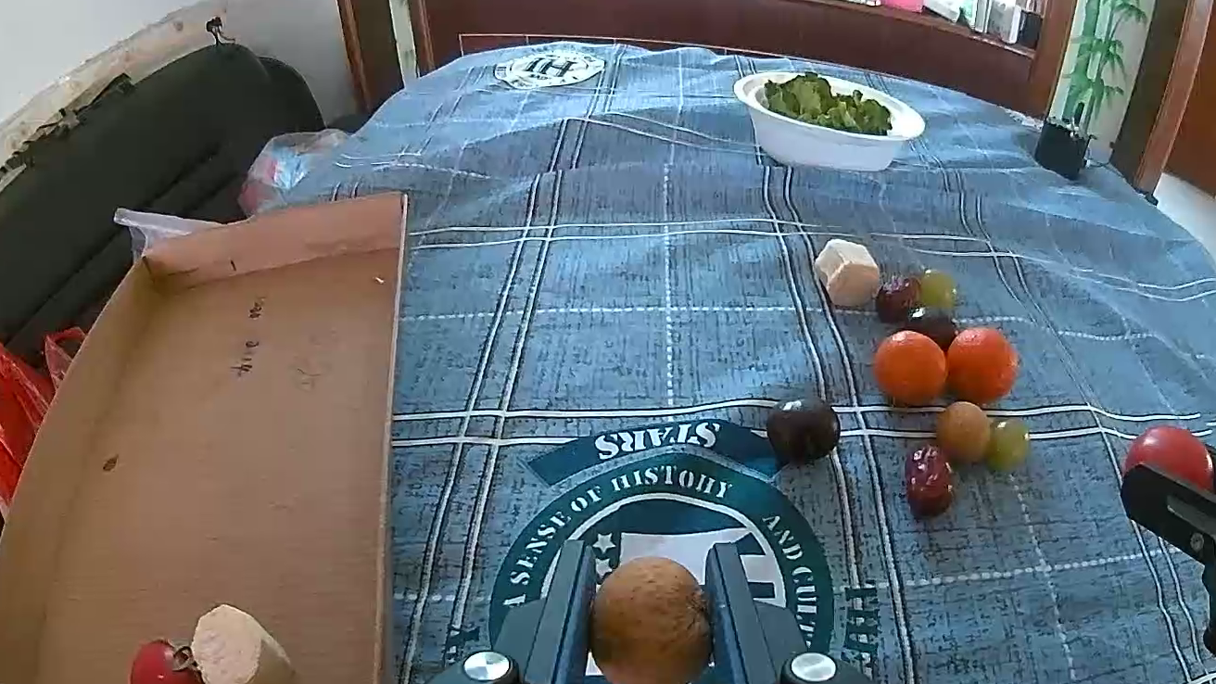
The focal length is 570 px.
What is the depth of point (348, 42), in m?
1.047
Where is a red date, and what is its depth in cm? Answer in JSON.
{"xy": [928, 479], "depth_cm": 19.9}
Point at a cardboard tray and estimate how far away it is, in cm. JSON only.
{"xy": [194, 433], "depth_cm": 21.2}
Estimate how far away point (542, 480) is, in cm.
21.7
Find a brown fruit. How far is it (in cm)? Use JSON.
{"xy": [963, 431], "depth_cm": 21.2}
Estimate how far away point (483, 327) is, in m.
0.276
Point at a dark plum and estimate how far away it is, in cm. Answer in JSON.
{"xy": [803, 428], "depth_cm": 21.2}
